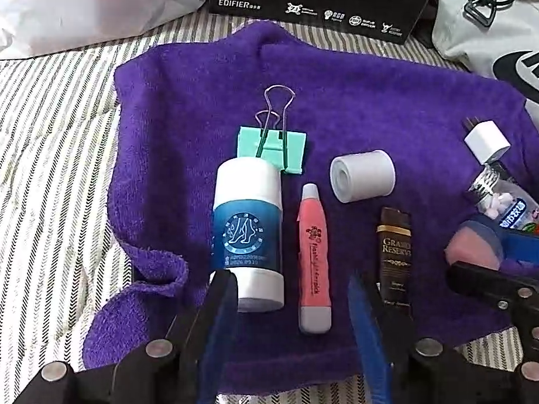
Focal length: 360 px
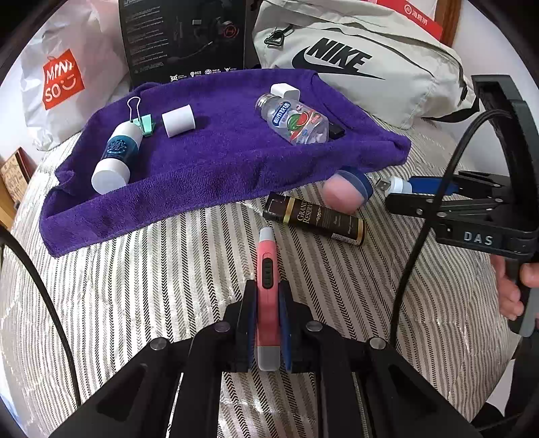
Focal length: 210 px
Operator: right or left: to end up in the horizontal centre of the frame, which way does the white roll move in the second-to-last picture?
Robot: Left.
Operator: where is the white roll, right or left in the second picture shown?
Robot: Left.
